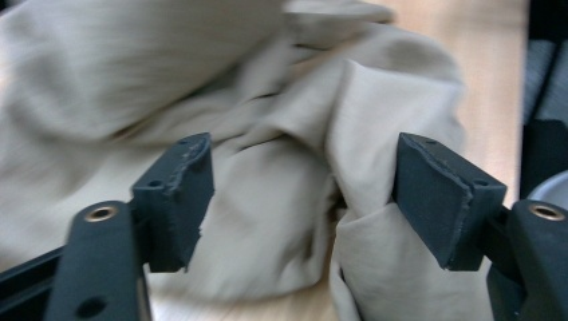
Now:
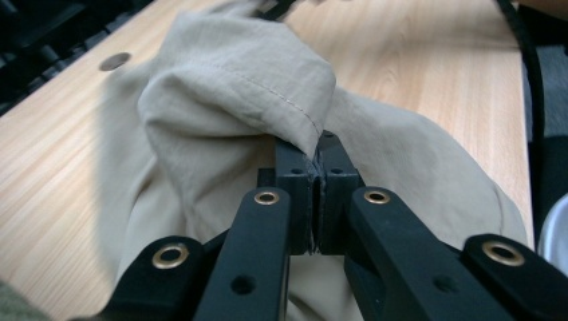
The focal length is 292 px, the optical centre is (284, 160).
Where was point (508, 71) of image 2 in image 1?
[508, 47]
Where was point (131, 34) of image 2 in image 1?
out of view
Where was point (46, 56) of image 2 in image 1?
out of view
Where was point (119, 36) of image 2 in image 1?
out of view
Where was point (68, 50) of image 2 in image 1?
out of view
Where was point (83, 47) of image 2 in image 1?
out of view
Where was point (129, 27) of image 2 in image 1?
out of view
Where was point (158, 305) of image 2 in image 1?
on the gripper
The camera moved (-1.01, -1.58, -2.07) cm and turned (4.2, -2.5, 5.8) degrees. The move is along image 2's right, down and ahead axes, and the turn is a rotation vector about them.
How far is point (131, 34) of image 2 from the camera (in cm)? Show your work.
In image 1: out of view, so can't triangulate
Estimated depth ≈ 49.8 cm
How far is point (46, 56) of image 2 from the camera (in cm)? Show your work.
In image 1: out of view, so can't triangulate
Estimated depth ≈ 164.8 cm
